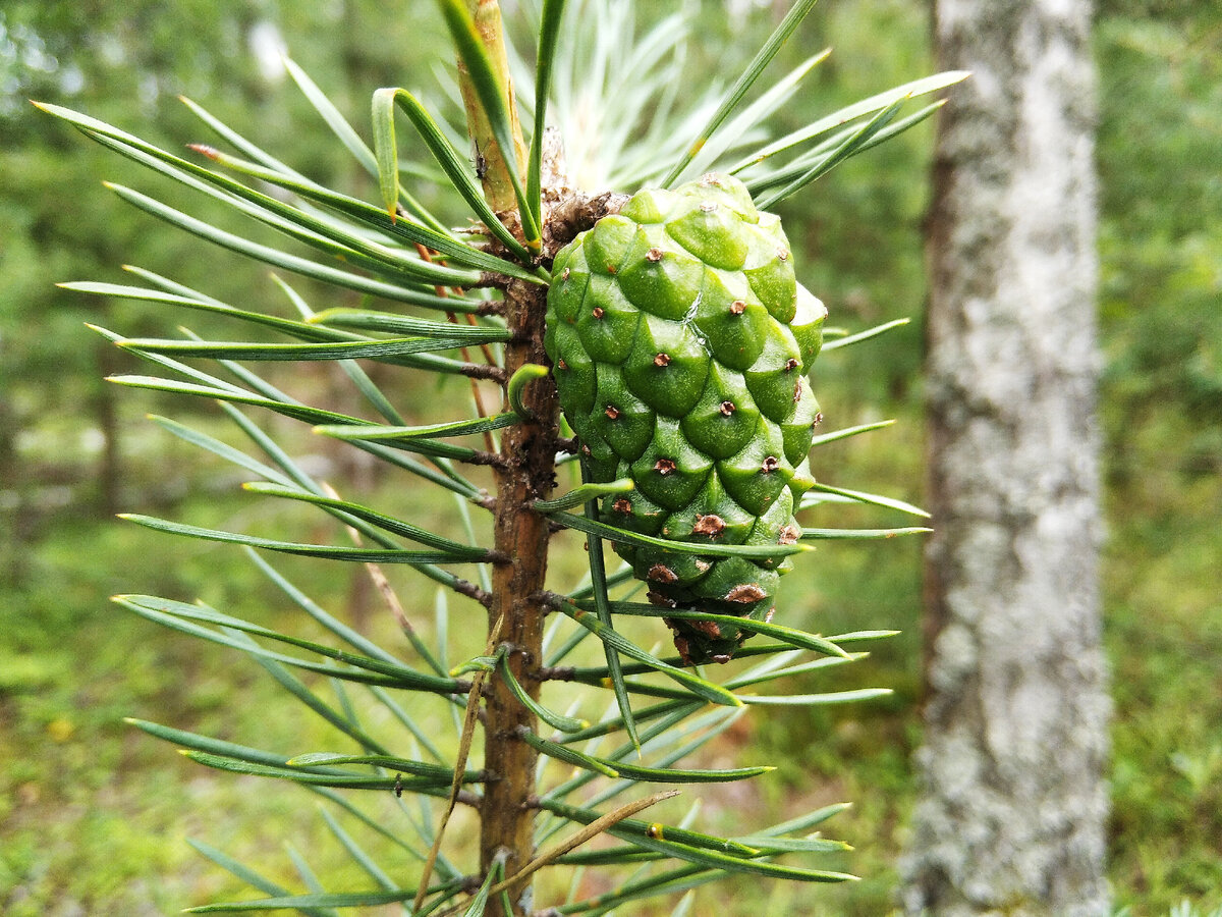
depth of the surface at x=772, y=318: 7 cm.
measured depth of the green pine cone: 7 cm.
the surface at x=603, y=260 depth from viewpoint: 7 cm.
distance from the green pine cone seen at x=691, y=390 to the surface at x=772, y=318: 1 cm.
